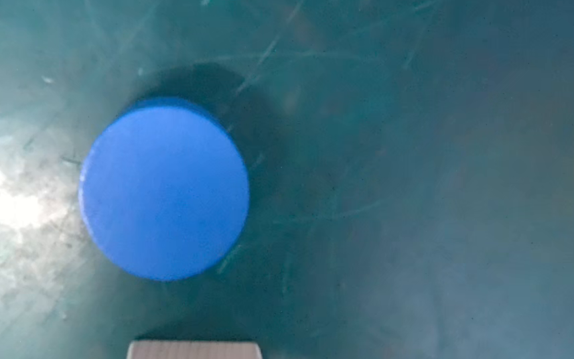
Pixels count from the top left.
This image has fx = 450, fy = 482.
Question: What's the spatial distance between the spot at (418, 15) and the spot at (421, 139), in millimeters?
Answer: ~22 mm

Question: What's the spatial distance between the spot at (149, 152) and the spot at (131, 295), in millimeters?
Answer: ~37 mm

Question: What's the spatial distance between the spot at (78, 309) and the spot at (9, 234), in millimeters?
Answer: ~22 mm

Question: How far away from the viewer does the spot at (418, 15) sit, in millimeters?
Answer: The camera is 94 mm from the spot at (418, 15).

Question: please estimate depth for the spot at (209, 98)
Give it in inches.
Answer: I'd estimate 3.5 in.

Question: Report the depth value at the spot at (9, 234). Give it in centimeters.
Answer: It's 8.5 cm away.

